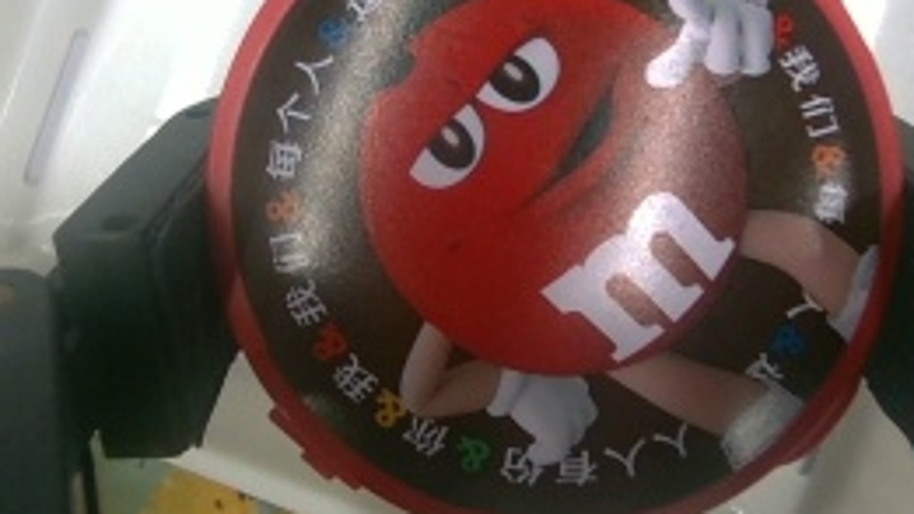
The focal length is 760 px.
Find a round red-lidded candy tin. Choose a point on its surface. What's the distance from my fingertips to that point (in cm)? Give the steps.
Where the fingertips would meet: pixel (544, 178), depth: about 11.2 cm
Round red-lidded candy tin: pixel (555, 155), depth: about 7.9 cm
Forward = object depth - fingertip depth = 7.9 - 11.2 = -3.3 cm
Right of the fingertips: about -0.2 cm
Down from the fingertips: about -0.3 cm
Straight-line distance = sqrt(forward^2 + right^2 + down^2) = sqrt((-3.3)^2 + (-0.2)^2 + (-0.3)^2) = 3.3 cm
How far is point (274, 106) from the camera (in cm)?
7.9
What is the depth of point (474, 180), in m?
0.08
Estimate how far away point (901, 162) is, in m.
0.08
